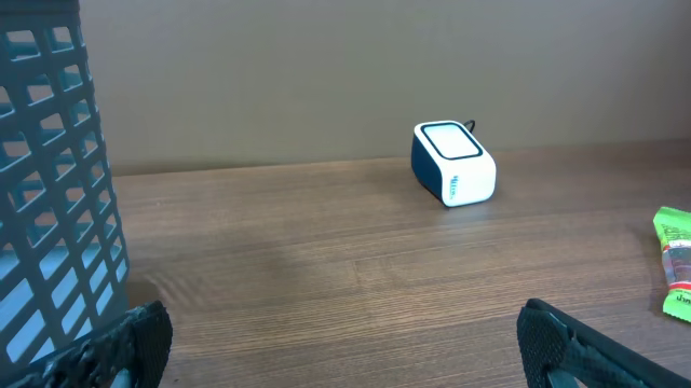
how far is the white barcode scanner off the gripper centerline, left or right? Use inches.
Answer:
right: 5.7 inches
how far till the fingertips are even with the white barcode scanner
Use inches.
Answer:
14.6 inches
